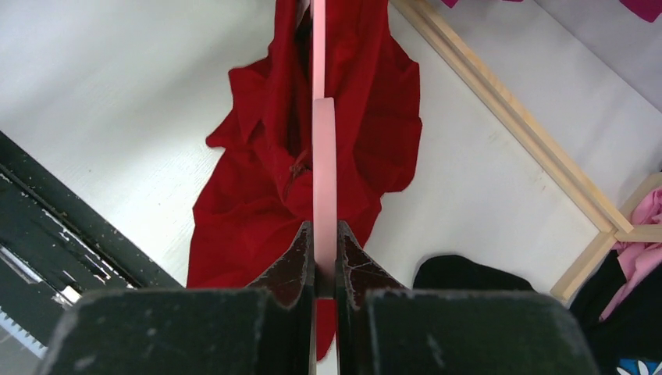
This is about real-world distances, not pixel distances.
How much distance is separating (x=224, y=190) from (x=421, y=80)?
33.6 centimetres

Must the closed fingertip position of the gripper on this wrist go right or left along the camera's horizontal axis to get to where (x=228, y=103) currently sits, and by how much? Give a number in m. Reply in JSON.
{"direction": "left", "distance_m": 0.142}

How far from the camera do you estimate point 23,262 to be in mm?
417

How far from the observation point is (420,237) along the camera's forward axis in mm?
488

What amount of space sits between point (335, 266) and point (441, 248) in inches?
16.89

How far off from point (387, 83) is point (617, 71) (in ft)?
1.41

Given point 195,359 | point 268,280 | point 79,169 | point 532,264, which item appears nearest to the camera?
point 195,359

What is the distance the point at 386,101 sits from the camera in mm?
449

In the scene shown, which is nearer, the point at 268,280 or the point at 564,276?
the point at 268,280

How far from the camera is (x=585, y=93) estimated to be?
556 mm

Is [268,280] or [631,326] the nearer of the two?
[268,280]

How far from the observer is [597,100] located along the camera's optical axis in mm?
557

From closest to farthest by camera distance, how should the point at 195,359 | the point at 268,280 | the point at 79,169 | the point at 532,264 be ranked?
the point at 195,359
the point at 268,280
the point at 79,169
the point at 532,264

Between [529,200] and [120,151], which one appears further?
[529,200]

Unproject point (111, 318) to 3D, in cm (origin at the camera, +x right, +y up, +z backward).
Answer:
(-2.1, -1.3, -3.3)

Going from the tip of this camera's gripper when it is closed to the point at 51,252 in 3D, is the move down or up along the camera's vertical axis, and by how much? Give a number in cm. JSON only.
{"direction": "down", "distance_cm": 6.4}

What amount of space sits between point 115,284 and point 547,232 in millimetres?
616

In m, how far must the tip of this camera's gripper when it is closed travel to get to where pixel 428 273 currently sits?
0.36

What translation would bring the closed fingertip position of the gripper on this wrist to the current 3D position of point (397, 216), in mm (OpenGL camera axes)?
(100, -24, -338)

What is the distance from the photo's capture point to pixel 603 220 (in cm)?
50.8

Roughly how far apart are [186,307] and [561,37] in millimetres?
719

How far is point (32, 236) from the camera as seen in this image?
42.1 centimetres

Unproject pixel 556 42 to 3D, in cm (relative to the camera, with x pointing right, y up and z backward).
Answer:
(38.0, 24.5, -56.0)

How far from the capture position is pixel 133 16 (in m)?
0.47

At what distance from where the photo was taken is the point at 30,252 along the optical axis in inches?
16.46

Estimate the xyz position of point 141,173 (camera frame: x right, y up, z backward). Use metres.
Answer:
(-0.252, 0.020, -0.450)

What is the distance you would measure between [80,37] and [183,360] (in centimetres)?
58.8
